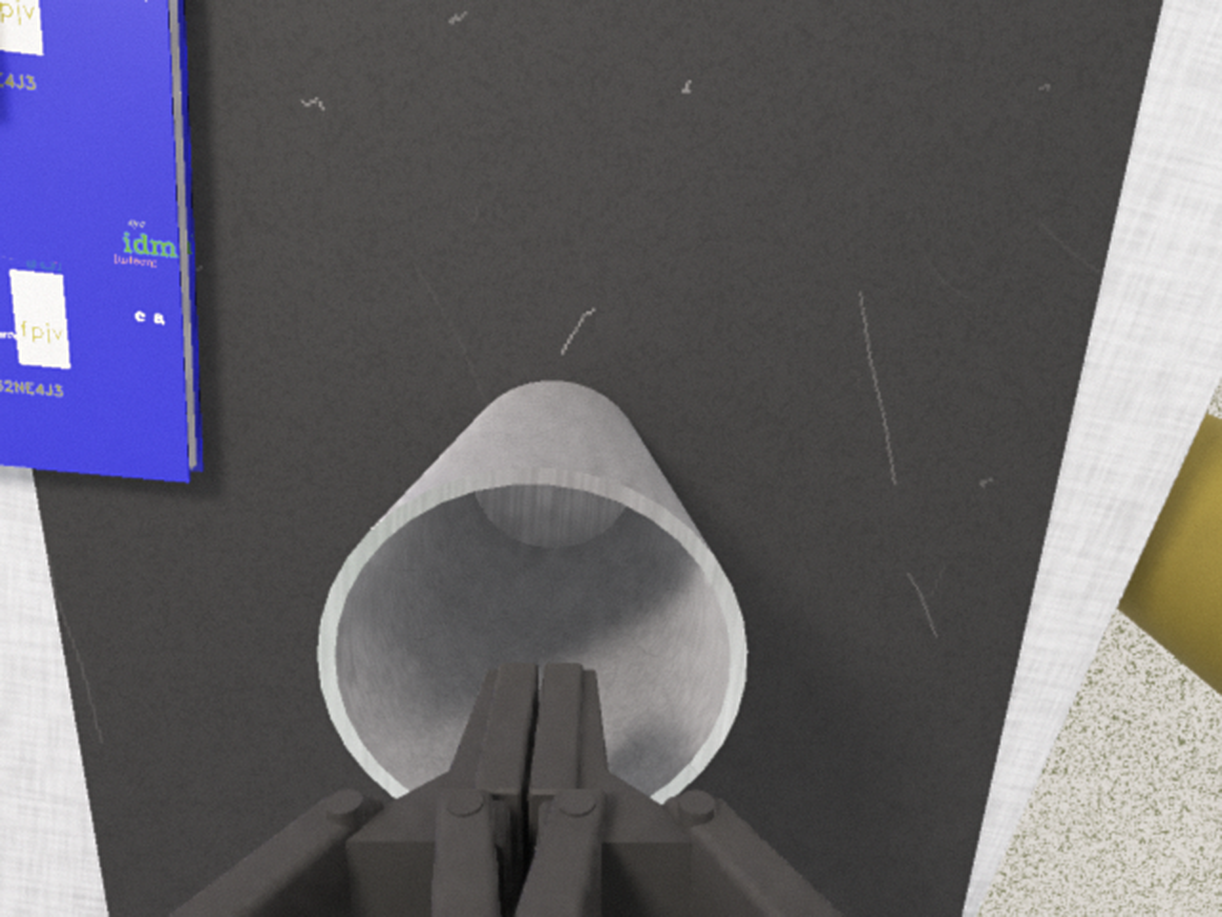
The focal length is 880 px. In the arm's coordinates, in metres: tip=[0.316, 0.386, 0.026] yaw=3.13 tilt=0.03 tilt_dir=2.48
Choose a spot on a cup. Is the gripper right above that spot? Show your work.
Cup: at (535, 597)
Going straight down, the gripper lands at: (559, 483)
Gap right in the picture ~ -0.006 m
Gap up in the picture ~ -0.023 m
Picture right, in the arm's axes = (cos(yaw), sin(yaw)) = (cos(3.13), sin(3.13)) = (-1.000, 0.012)
Picture up, in the arm's axes = (-sin(yaw), cos(yaw)) = (-0.012, -1.000)
Move = gap right * picture right + gap up * picture up = -0.006 * (-1.000, 0.012) + (-0.023) * (-0.012, -1.000) = (0.006, 0.023) m
Goal = tip + move = (0.316, 0.386) + (0.006, 0.023) = (0.322, 0.409) m
Length of the move = sqrt(0.006**2 + 0.023**2) = 0.024 m
Lined up (within 0.02 m)? 0.024 >= 0.02, so no
